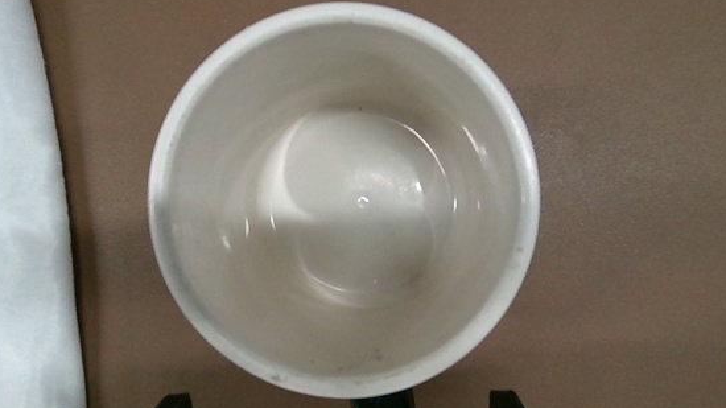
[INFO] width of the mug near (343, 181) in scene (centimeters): 9.4
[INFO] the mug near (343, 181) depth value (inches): 8.1
